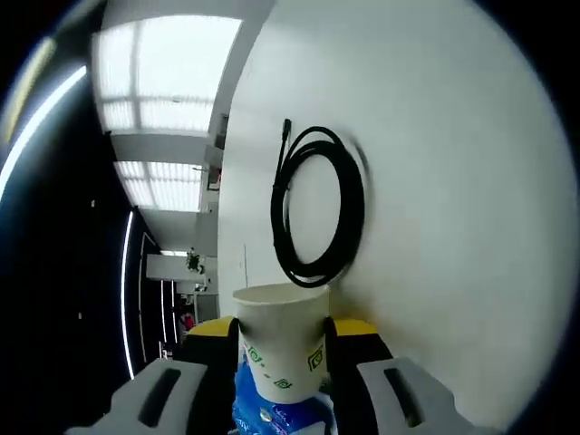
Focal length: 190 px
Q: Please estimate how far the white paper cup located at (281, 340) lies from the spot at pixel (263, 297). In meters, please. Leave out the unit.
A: 0.049
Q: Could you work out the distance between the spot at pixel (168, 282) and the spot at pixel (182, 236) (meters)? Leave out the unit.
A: 1.607
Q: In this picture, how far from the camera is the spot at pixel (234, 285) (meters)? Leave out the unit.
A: 0.497
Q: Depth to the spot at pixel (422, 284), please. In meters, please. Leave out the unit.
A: 0.076
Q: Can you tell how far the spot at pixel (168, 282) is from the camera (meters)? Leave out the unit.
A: 5.175
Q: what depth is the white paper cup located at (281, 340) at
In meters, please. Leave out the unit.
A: 0.092
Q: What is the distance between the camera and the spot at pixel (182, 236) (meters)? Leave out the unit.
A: 5.705
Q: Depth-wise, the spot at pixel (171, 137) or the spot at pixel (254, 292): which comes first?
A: spot at pixel (254, 292)
